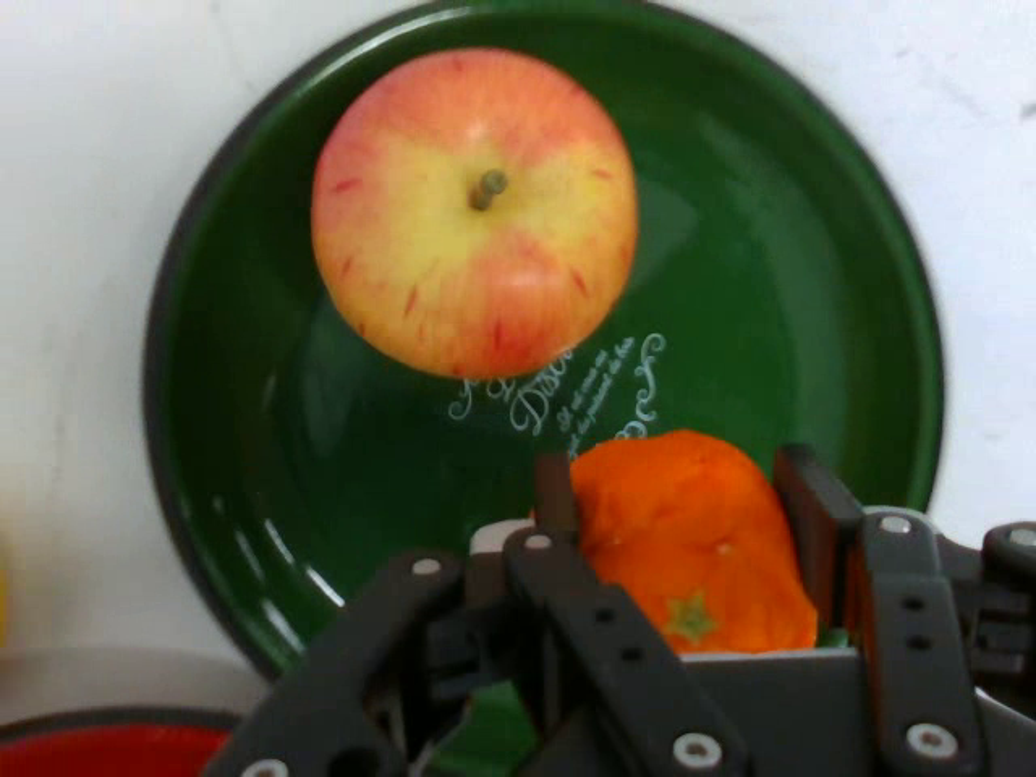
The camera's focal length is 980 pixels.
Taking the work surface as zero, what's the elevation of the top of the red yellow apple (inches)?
2.8 inches
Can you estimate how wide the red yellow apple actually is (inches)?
3.1 inches
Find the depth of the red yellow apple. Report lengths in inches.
9.1 inches
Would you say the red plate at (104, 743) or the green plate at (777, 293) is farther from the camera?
The green plate
